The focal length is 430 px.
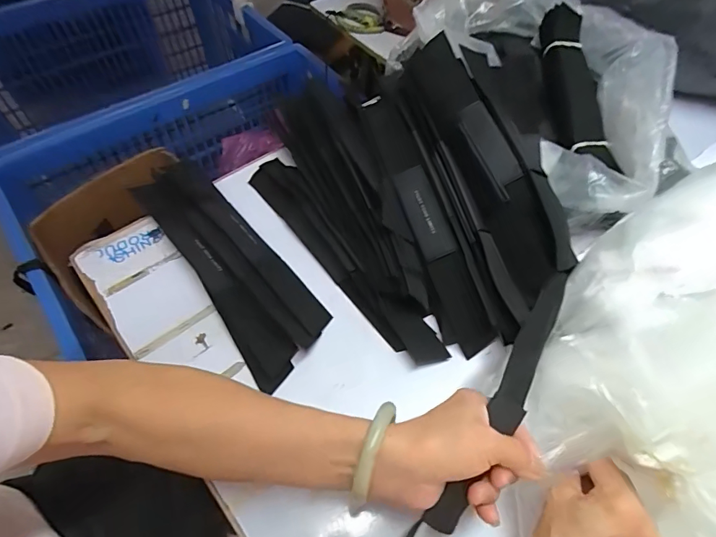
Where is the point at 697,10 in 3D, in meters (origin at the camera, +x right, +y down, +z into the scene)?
(0.445, -0.338, 0.556)

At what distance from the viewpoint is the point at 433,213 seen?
452mm

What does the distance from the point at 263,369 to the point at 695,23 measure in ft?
2.327

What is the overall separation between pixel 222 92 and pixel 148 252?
792 millimetres

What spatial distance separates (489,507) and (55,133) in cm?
110.8

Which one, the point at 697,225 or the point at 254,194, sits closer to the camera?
the point at 697,225

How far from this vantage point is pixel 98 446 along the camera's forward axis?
29.0cm

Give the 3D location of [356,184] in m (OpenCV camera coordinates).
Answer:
(-0.002, -0.094, 0.481)

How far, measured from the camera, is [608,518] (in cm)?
27.5

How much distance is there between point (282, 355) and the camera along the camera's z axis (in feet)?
1.399

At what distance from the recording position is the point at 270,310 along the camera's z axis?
17.46 inches

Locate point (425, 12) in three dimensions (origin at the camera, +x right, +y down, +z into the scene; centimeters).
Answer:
(10.1, -38.3, 64.0)

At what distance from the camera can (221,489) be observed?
365 millimetres

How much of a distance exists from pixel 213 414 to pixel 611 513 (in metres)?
0.268

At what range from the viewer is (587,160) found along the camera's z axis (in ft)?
1.520

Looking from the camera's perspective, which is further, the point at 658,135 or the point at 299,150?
the point at 299,150

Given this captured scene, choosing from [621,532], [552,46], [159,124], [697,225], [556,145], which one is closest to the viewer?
[621,532]

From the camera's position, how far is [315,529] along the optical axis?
1.170 ft

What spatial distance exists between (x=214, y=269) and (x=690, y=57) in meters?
0.721

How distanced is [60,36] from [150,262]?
1356 mm

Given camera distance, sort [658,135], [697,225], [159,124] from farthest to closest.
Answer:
[159,124] > [658,135] > [697,225]

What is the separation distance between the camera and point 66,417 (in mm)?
268

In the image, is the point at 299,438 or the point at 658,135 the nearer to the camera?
the point at 299,438
